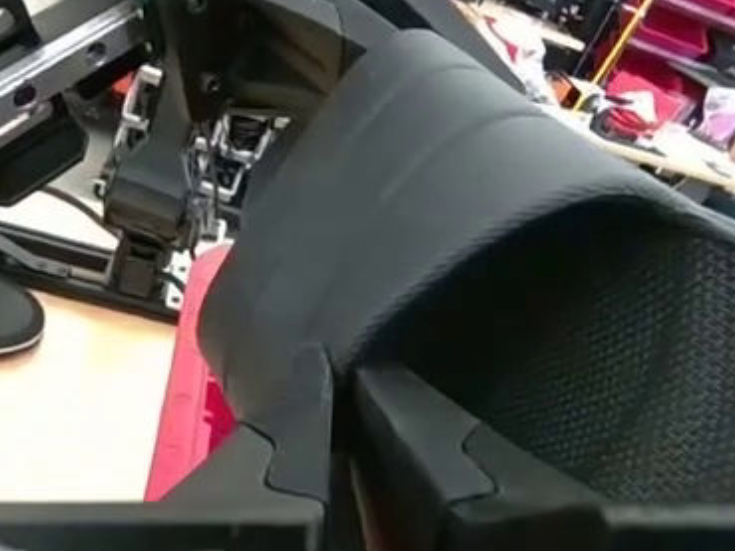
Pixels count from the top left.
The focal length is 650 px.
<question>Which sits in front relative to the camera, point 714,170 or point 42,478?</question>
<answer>Point 42,478.</answer>
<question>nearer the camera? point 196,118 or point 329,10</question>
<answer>Point 329,10.</answer>
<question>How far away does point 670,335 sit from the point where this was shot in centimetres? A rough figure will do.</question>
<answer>11 cm.</answer>
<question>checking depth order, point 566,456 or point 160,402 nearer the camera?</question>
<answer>Point 566,456.</answer>
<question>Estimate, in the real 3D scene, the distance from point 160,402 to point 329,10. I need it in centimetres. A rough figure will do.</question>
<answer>47 cm.</answer>
